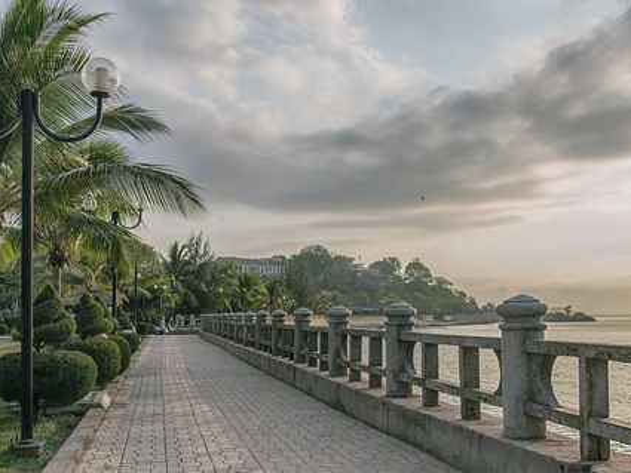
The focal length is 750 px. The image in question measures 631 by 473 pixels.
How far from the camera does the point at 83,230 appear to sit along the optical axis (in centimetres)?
1614

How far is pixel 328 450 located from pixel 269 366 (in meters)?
9.30

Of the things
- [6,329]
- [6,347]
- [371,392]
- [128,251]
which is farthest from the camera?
[6,329]

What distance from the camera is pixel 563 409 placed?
5473 mm

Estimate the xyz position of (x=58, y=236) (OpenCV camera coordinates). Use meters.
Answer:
(-6.08, 0.00, 17.98)

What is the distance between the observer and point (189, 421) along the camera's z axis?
10.4 metres

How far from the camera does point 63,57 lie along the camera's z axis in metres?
13.5

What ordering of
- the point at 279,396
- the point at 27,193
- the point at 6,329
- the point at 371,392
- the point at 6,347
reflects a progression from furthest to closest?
the point at 6,329, the point at 6,347, the point at 279,396, the point at 371,392, the point at 27,193

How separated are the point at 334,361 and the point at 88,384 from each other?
3654 millimetres

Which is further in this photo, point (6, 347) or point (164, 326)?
point (164, 326)

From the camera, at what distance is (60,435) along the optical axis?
950 centimetres

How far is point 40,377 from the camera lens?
9.86 m

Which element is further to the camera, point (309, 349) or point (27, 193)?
point (309, 349)

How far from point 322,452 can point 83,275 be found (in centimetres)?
3032

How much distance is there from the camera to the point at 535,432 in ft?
19.3

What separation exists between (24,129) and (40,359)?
3.36 m

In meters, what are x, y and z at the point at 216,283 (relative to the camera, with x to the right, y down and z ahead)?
(-9.43, 4.52, 71.37)

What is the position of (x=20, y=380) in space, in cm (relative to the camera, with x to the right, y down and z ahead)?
(-382, 187, 985)

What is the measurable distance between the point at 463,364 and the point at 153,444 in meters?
3.88

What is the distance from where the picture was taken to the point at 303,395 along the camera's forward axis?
1298cm

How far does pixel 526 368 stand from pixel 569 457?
0.86 m

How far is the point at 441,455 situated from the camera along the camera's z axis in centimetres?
720
